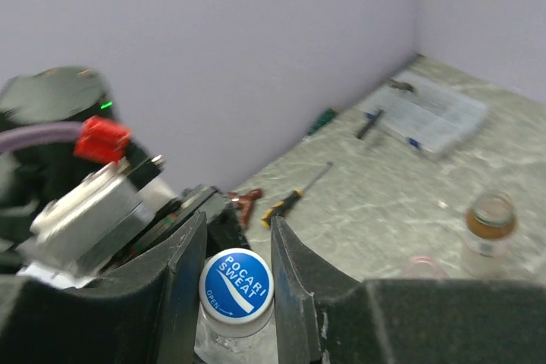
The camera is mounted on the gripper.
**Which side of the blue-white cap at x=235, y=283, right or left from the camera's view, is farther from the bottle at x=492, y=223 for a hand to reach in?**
left

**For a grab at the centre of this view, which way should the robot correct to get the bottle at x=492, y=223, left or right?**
right

